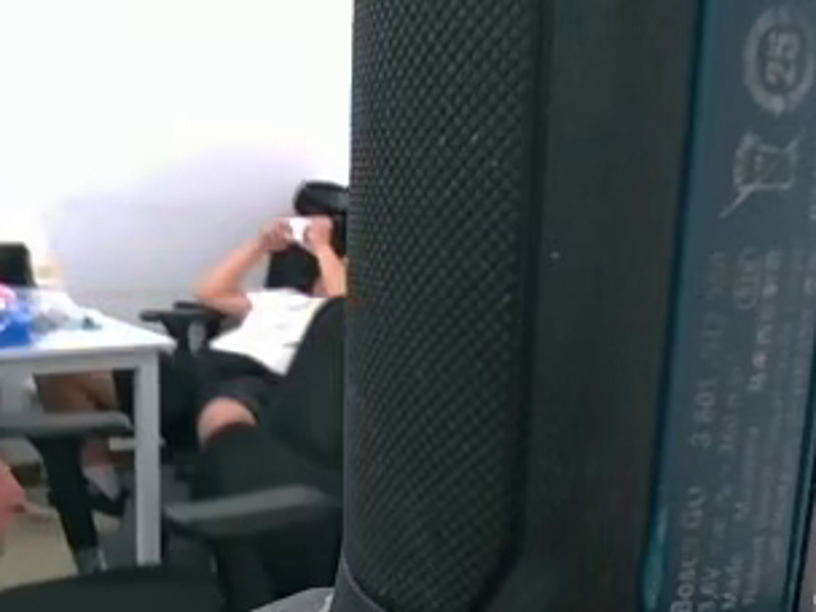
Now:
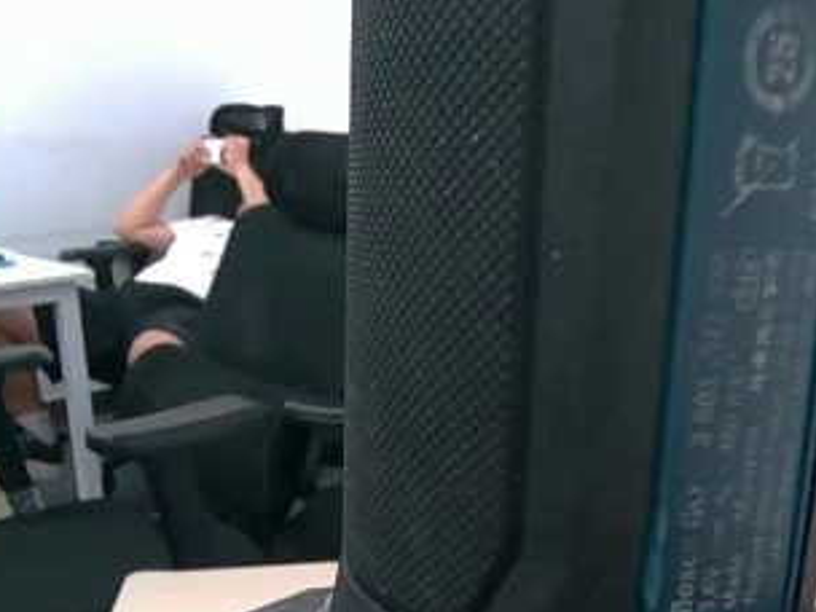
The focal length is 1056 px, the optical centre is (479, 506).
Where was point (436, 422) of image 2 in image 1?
on the gripper
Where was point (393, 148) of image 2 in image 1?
on the gripper
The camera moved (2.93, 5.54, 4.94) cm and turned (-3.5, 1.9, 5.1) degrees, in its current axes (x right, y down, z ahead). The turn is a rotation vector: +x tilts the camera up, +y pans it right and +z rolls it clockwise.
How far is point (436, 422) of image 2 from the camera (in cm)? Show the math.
Match in image 1: it moves with the camera, so can't triangulate
Depth ≈ 6.6 cm
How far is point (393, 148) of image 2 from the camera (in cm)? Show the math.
Match in image 1: it moves with the camera, so can't triangulate
Depth ≈ 6.5 cm
